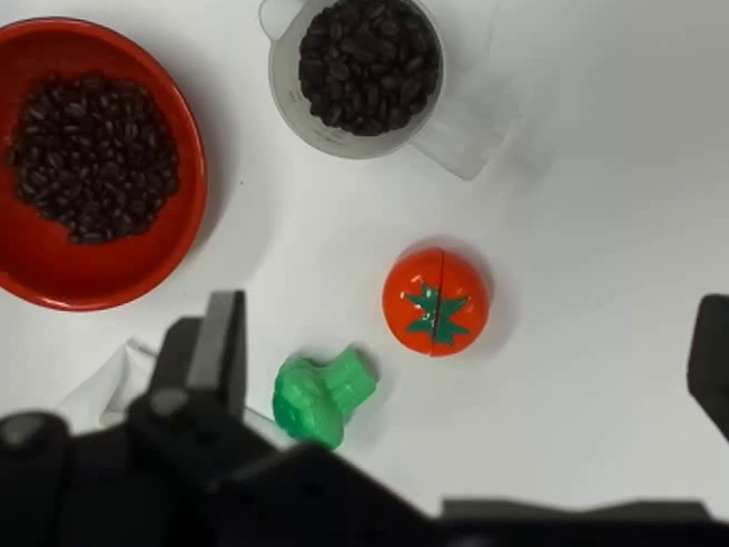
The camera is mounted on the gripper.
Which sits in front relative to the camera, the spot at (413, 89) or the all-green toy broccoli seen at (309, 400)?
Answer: spot at (413, 89)
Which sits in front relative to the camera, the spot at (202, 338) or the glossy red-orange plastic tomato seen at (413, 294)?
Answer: spot at (202, 338)
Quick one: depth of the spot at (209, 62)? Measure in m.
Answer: 0.464
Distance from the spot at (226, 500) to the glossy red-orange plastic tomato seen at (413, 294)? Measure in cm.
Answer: 35.0
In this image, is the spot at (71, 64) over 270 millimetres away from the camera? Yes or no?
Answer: yes
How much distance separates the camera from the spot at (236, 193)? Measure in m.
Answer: 0.485
